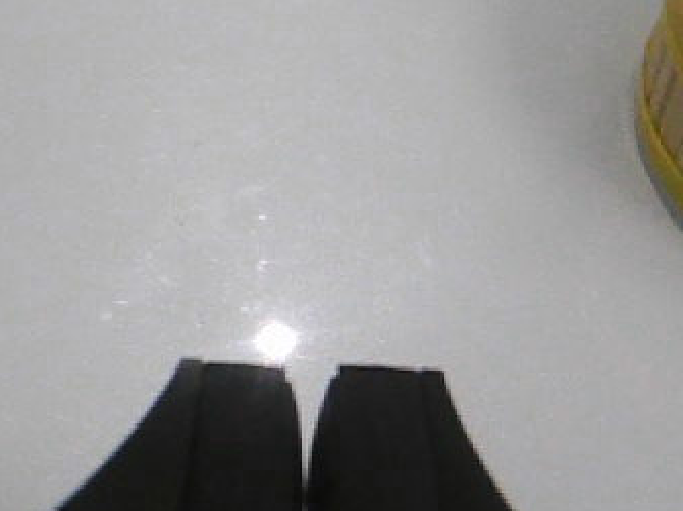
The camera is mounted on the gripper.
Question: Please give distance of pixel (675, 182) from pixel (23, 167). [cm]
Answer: 28.4

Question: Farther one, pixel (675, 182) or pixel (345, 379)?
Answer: pixel (675, 182)

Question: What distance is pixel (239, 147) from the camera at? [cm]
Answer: 45.2

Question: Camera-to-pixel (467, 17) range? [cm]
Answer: 50.5

